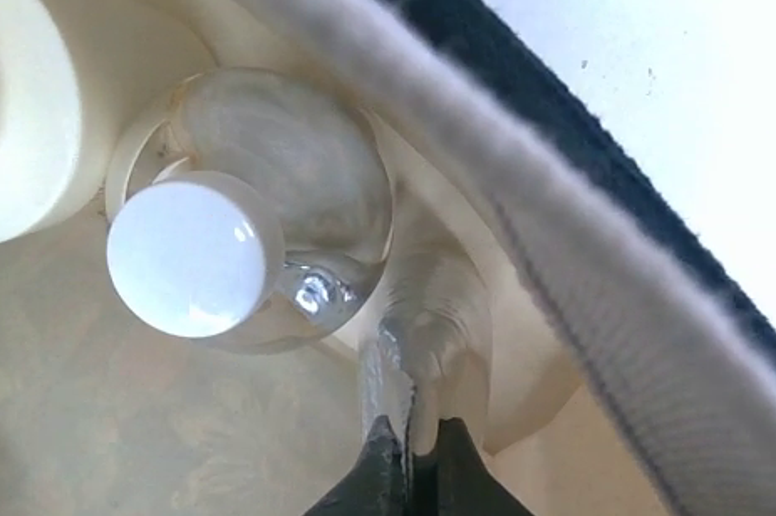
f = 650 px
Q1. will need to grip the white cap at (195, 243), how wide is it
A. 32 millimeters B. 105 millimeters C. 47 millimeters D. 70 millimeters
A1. A. 32 millimeters

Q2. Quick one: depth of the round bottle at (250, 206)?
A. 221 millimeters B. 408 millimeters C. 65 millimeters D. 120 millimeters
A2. D. 120 millimeters

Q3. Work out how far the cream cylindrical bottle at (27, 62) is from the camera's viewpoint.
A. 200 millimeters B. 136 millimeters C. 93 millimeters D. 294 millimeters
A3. B. 136 millimeters

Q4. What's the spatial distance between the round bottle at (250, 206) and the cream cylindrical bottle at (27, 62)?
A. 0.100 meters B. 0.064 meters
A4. B. 0.064 meters

